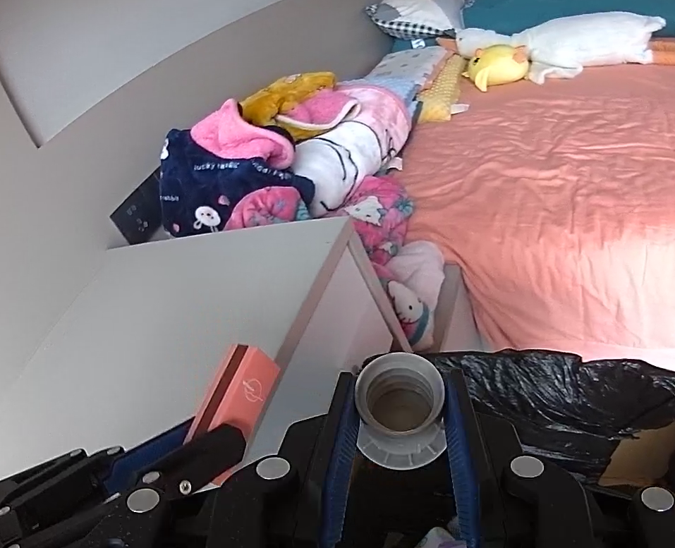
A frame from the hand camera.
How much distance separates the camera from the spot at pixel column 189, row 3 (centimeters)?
81.8 cm.
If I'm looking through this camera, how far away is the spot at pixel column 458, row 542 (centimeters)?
38.5 cm.
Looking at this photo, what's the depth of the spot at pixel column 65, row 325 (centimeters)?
55.0 cm.
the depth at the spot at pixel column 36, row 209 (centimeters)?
57.0 cm.
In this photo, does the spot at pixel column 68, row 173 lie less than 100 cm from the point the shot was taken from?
Yes.
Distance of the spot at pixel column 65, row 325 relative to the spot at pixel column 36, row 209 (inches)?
7.6 in.
